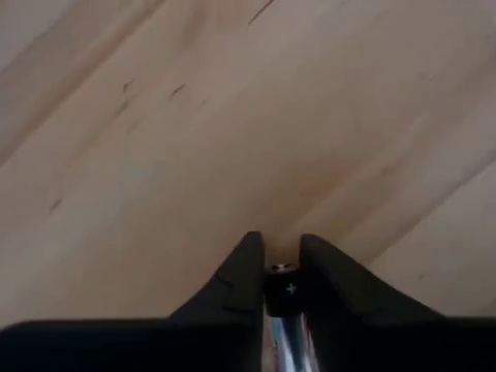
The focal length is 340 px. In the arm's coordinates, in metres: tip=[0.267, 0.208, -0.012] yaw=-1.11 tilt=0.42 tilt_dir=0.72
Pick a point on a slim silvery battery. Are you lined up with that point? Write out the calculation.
Slim silvery battery: at (286, 311)
Spot straight below the gripper: (281, 247)
Gap right in the picture ~ 0.002 m
Gap up in the picture ~ -0.016 m
Picture right, in the arm's axes = (cos(yaw), sin(yaw)) = (cos(-1.11), sin(-1.11)) = (0.445, -0.896)
Picture up, in the arm's axes = (-sin(yaw), cos(yaw)) = (0.896, 0.445)
Move = gap right * picture right + gap up * picture up = 0.002 * (0.445, -0.896) + (-0.016) * (0.896, 0.445) = (-0.013, -0.009) m
New position = tip + move = (0.267, 0.208) + (-0.013, -0.009) = (0.254, 0.199) m
Length of the move = sqrt((-0.013)**2 + (-0.009)**2) = 0.016 m
Lined up (within 0.02 m)? 0.016 < 0.02, so yes
